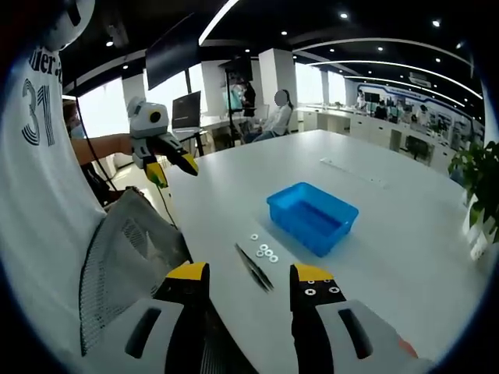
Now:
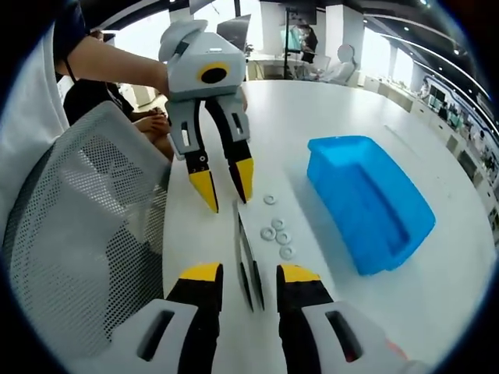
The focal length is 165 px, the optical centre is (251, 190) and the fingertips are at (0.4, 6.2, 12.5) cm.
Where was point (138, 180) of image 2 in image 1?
[162, 246]
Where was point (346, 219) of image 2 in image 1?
[299, 233]
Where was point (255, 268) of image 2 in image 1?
[260, 270]
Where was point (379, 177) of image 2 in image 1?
[316, 204]
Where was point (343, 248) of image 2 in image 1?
[304, 249]
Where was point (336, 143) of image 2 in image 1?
[283, 194]
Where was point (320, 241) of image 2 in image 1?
[290, 250]
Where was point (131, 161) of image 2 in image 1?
[155, 233]
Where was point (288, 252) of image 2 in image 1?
[273, 259]
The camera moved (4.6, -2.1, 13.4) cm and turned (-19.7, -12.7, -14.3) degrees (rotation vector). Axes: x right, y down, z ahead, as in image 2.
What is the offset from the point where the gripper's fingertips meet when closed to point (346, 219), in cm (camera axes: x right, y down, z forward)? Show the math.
Same point in image 1: (299, 233)
Lens distortion: significant, but it mostly cancels in the depth
Corrected for the turn = (299, 233) rotated by (19.7, 12.7, 14.3) degrees = (333, 193)
Disparity in y = 193 - 219 = -26 px
Pixels from centre = 193 - 190 = 3 px
Depth = (focal length * move down - pixels from centre * move ahead) / disparity = (165 * (-2.1) - 3 * 13.4) / (-26) = (-346.5 - 40.2) / (-26) = -386.7 / (-26) = 14.9 cm
Right of the camera ~ 9.9 cm
Down from the camera ~ 3.0 cm
Offset = (right, down, depth) - fingertips = (9.9, 3.0, 14.9) - (0.4, 6.2, 12.5) = (9.5, -3.2, 2.4) cm
Is that point where the fingertips would close? no
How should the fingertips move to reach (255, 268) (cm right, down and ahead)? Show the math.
Same point in image 1: (260, 270)
Lens distortion: too large to triangulate
Depth ~ 13.9 cm
Right of the camera ~ 0.3 cm
Down from the camera ~ 7.1 cm
Offset = (right, down, depth) - fingertips = (0.3, 7.1, 13.9) - (0.4, 6.2, 12.5) = (-0.1, 0.9, 1.4) cm
Is that point where the fingertips would close? maybe
